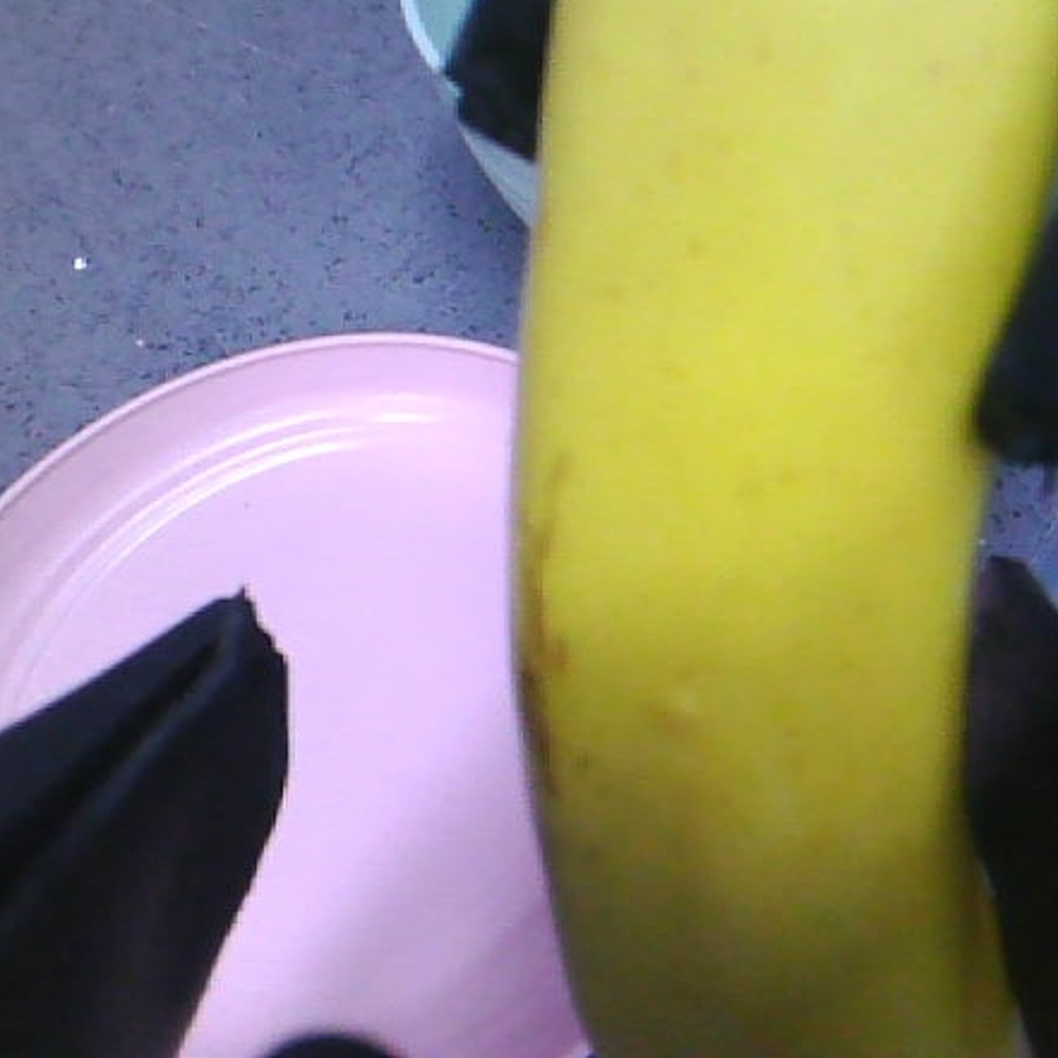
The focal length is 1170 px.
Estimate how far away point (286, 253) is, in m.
0.376
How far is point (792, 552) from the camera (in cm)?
7.1
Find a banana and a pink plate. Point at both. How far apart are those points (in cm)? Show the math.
Banana: at (804, 104), depth ≈ 7.0 cm
Pink plate: at (325, 476), depth ≈ 31.6 cm
Gap across the image ≈ 10.1 cm
Depth gap = 31.6 - 7.0 = 24.6 cm
Straight-line distance = √(gap across the image² + depth gap²) = √(10.1² + 24.6²) = 26.6 cm
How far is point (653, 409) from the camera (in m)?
0.072
